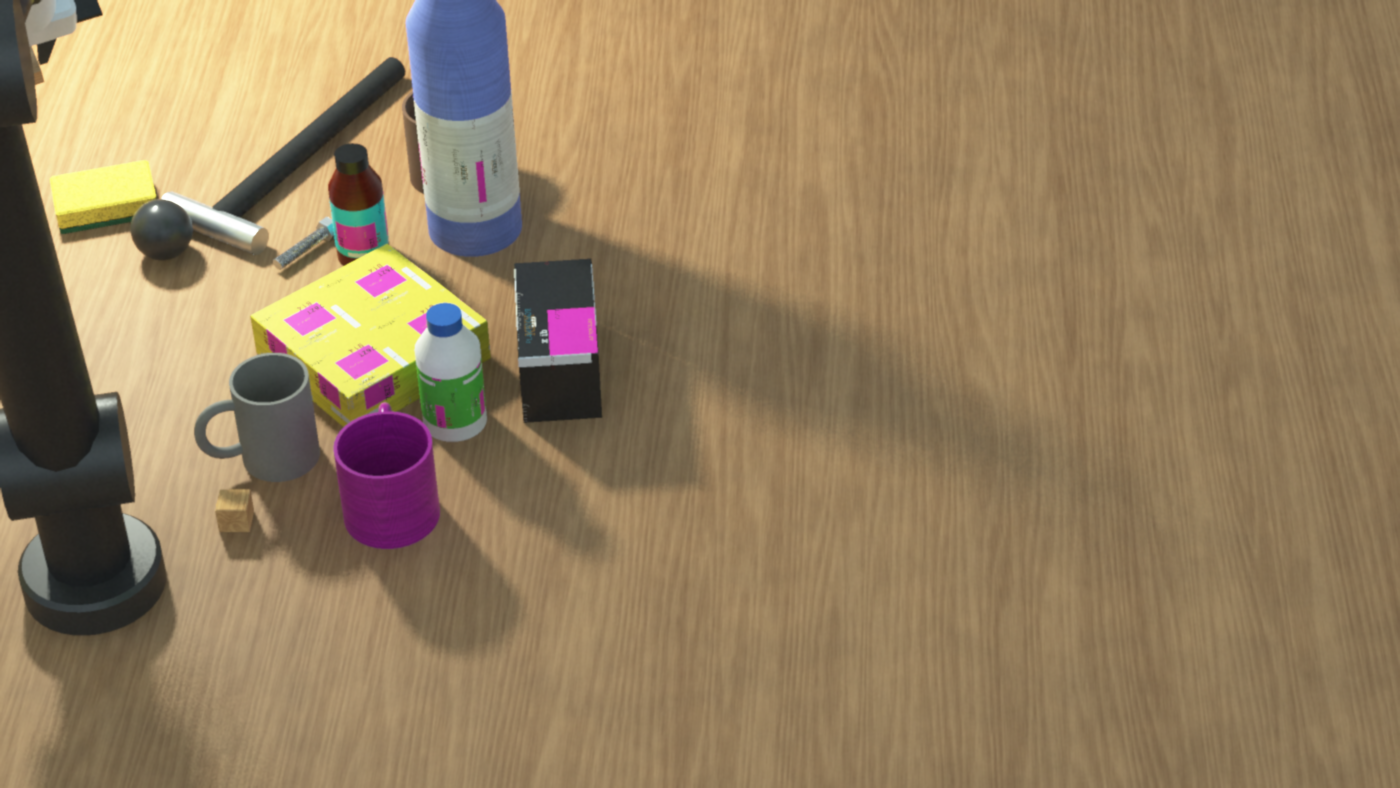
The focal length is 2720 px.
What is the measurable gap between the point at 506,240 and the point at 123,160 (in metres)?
0.407

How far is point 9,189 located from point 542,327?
0.612m

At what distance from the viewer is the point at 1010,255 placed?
250.7 cm

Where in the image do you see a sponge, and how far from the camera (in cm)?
(101, 196), 255.8 cm

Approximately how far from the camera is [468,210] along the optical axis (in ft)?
8.153

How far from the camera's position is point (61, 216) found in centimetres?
254.3

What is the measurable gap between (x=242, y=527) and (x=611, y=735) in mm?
385

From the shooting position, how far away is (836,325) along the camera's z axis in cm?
243.8

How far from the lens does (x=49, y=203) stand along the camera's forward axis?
2.593 m

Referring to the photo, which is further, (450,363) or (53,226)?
(53,226)

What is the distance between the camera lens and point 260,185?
8.444ft

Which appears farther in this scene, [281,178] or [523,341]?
[281,178]

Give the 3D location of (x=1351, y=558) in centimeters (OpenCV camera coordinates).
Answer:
(52.9, 13.4, 220.9)

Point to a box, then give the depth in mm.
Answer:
(557, 340), 2315 mm

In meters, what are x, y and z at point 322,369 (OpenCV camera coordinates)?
(-0.325, -0.021, 2.339)

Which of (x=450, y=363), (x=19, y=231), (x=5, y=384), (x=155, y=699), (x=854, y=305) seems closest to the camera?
(x=19, y=231)

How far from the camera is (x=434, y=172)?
8.099 feet

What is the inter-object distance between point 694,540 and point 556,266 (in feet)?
0.993

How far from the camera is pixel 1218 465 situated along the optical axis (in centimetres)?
229.4
